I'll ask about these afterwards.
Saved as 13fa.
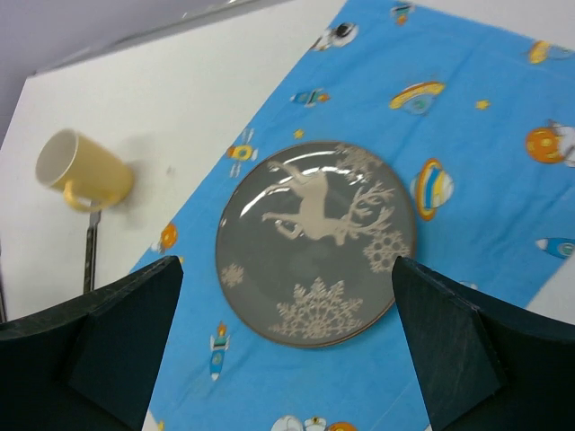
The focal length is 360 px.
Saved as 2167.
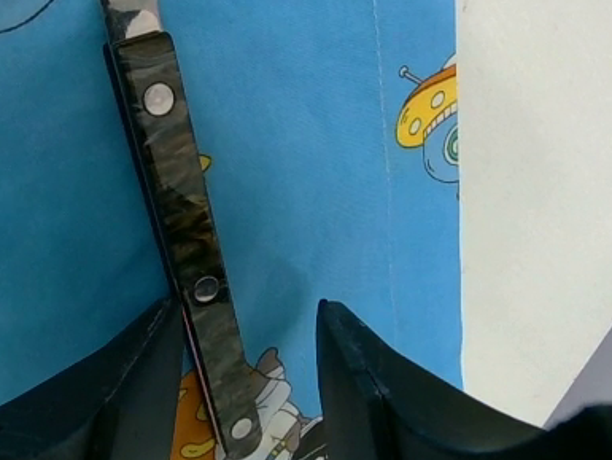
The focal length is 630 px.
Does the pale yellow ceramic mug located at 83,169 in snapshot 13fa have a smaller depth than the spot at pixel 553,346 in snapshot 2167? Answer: No.
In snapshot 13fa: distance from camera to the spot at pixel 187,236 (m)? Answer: Around 0.444 metres.
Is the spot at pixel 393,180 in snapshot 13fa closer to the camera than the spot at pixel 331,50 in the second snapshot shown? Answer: No.
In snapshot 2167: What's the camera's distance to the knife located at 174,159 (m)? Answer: Around 0.127 metres.
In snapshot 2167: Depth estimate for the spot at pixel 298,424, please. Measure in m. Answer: Around 0.191 metres.
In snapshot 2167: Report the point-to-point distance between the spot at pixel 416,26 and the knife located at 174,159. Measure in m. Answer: Around 0.072 metres.
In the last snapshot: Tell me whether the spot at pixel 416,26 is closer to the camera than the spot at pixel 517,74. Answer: Yes.
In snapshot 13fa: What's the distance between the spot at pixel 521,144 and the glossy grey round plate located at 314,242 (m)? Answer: Around 0.211 metres.
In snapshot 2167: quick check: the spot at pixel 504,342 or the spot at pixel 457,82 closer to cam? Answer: The spot at pixel 457,82.
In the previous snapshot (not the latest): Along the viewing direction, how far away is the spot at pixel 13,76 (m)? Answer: Around 0.780 metres.
